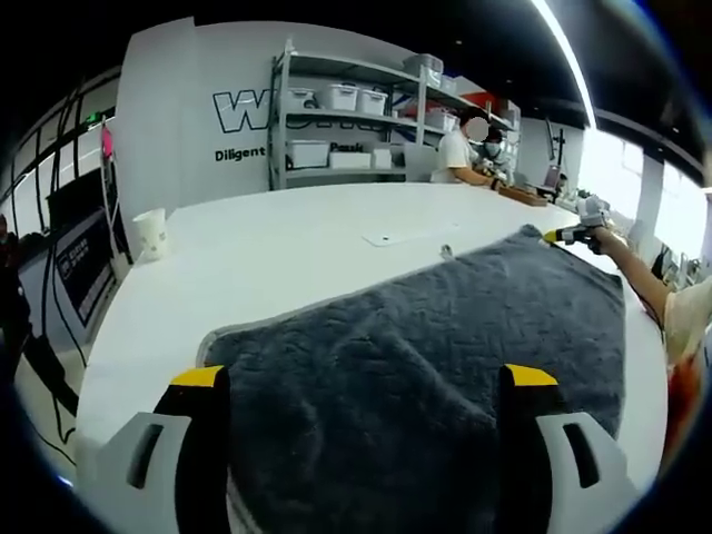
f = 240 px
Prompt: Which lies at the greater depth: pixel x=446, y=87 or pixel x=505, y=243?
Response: I think pixel x=446, y=87.

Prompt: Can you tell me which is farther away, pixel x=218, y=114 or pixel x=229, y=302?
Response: Pixel x=218, y=114, it's more distant.

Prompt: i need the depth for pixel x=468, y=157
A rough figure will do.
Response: Roughly 1.4m from the viewpoint.

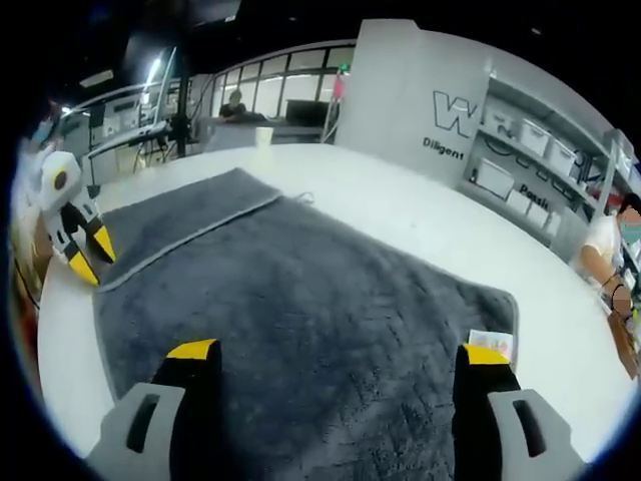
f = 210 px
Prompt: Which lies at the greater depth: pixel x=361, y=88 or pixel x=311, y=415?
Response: I think pixel x=361, y=88.

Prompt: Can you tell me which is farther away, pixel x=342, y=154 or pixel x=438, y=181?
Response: Pixel x=438, y=181, it's more distant.

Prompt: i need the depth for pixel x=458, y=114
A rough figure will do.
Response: Roughly 1.7m from the viewpoint.

